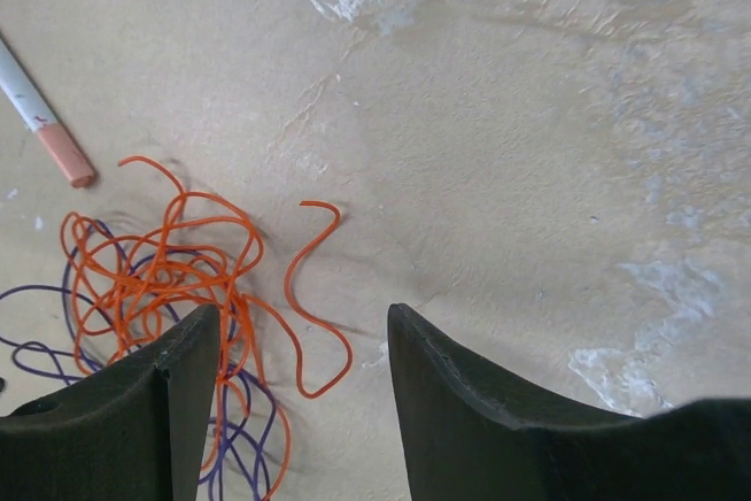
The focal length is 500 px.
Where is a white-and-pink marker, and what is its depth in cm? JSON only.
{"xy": [80, 168], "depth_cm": 23.3}
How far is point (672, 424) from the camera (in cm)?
3.8
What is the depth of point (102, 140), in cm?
23.4
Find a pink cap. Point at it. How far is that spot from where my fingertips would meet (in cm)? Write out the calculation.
Where the fingertips would meet: pixel (302, 313), depth ~ 15.0 cm
Pink cap: pixel (53, 133), depth ~ 23.4 cm
Ahead = object depth - fingertip depth = 23.4 - 15.0 = 8.4 cm
Right of the fingertips ~ -11.8 cm
Down from the fingertips ~ -7.6 cm
Straight-line distance = sqrt(ahead**2 + right**2 + down**2) = sqrt(8.4**2 + (-11.8)**2 + (-7.6)**2) = 16.4 cm
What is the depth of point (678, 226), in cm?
16.4
